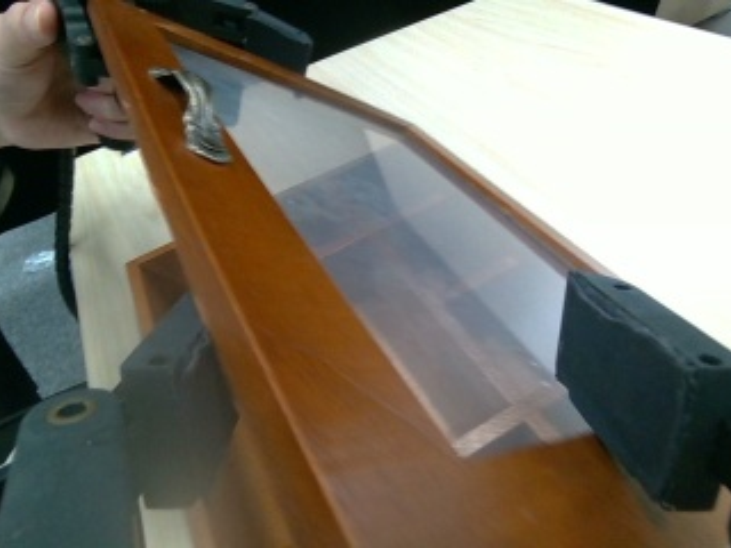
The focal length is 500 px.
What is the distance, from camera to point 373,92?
502 mm

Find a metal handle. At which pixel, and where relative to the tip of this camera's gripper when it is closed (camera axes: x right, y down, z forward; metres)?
(197,115), offset (-0.055, -0.051, 0.026)

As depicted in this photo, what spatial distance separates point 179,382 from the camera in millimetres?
73

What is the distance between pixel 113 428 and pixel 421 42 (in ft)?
1.92

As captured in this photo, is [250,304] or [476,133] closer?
[250,304]

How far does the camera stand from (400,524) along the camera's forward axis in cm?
6.0

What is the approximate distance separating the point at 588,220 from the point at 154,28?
0.27 meters

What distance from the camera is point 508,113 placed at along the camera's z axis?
43.2cm

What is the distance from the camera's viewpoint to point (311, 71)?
22.12 inches

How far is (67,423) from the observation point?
0.208ft

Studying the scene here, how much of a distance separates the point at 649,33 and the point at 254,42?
420mm

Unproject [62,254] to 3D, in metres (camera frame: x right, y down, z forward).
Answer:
(-0.254, -0.016, 0.412)

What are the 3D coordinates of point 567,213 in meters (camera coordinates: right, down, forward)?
(0.136, -0.041, 0.334)

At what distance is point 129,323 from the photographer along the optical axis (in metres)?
0.34

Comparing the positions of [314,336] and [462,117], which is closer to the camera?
[314,336]

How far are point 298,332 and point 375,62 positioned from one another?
0.53 meters

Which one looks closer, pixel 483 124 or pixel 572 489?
pixel 572 489

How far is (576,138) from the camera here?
1.283ft
